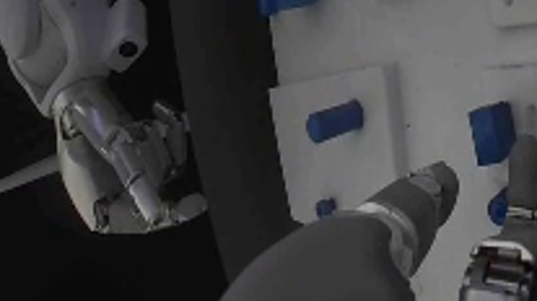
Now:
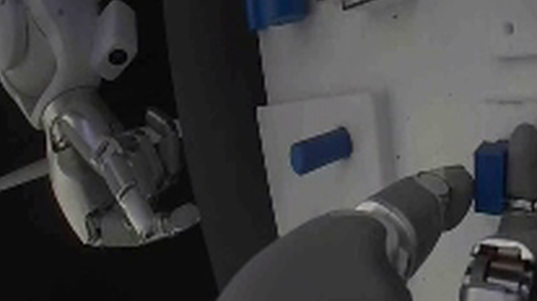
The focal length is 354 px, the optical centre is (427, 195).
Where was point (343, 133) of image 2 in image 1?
[356, 105]
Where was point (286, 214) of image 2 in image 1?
[301, 187]
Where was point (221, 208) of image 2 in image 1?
[226, 199]
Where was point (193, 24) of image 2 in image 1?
[201, 15]
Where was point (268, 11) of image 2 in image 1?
out of view
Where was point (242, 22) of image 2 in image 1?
[253, 8]
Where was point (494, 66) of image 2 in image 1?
[495, 36]
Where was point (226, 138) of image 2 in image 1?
[236, 123]
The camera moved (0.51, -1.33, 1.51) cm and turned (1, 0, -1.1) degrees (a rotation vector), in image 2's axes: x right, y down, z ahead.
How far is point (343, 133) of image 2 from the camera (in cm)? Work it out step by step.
Match in image 1: (356, 105)
Lens distortion: too large to triangulate
Estimated depth ≈ 20.1 cm
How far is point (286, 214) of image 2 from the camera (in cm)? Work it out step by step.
Match in image 1: (301, 187)
Lens distortion: too large to triangulate
Estimated depth ≈ 27.4 cm
